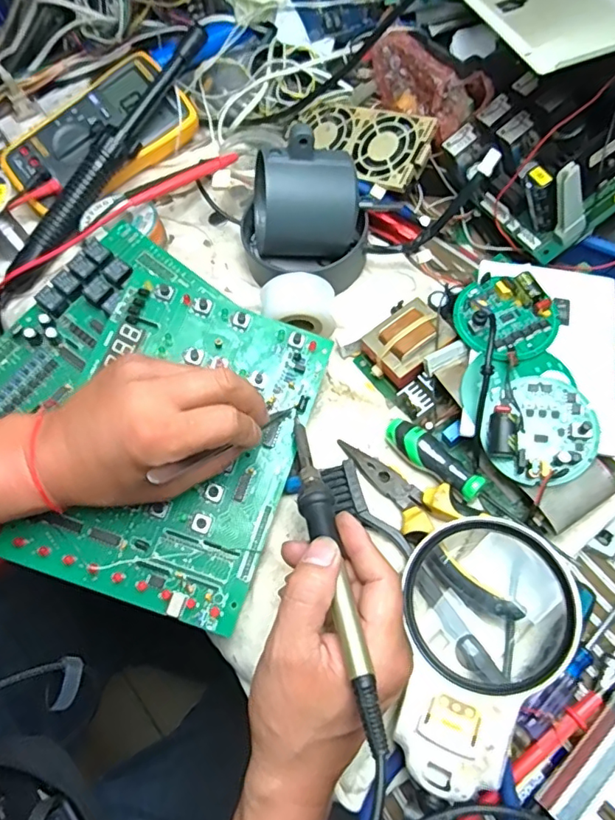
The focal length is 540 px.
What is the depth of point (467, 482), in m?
0.358
